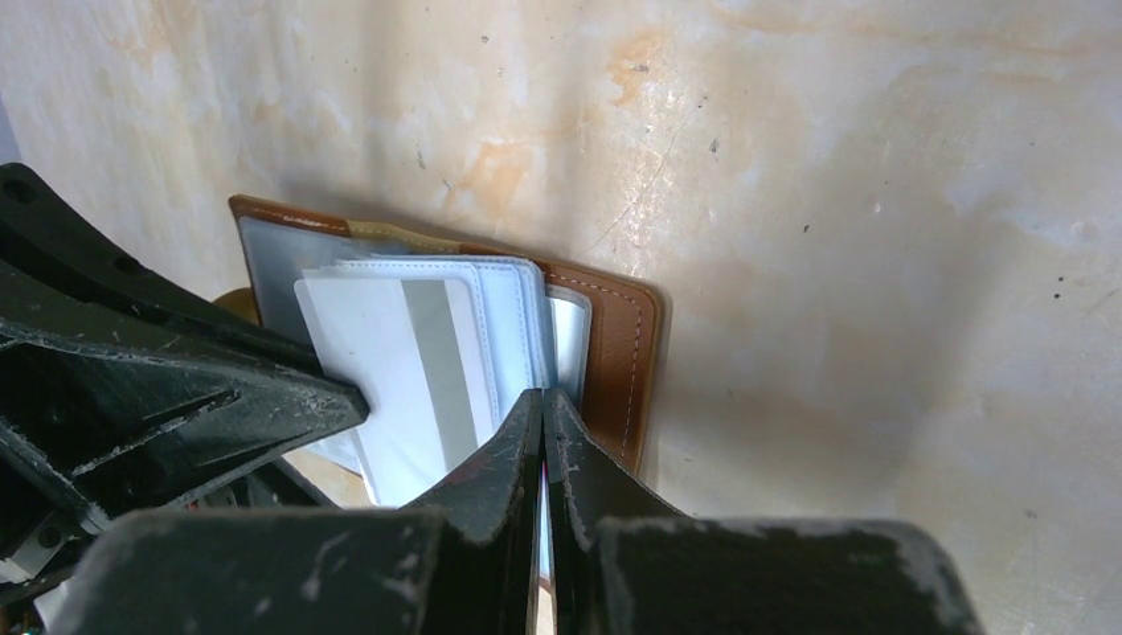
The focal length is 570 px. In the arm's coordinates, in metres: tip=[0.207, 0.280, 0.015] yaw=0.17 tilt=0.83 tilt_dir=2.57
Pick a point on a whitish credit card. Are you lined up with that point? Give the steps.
Whitish credit card: at (397, 371)
Where the gripper would land, going straight down: (560, 392)
Gap right in the picture ≈ -0.048 m
Gap up in the picture ≈ -0.002 m
Picture right, in the arm's axes = (cos(yaw), sin(yaw)) = (cos(0.17), sin(0.17)) = (0.986, 0.169)
Picture up, in the arm's axes = (-sin(yaw), cos(yaw)) = (-0.169, 0.986)
Move = gap right × picture right + gap up × picture up = -0.048 × (0.986, 0.169) + (-0.002) × (-0.169, 0.986) = (-0.047, -0.010) m
Goal = tip + move = (0.207, 0.280) + (-0.047, -0.010) = (0.160, 0.270) m
Distance to move = √((-0.047)² + (-0.010)²) = 0.048 m
Lined up (within 0.02 m)? 0.048 ≥ 0.02, so no
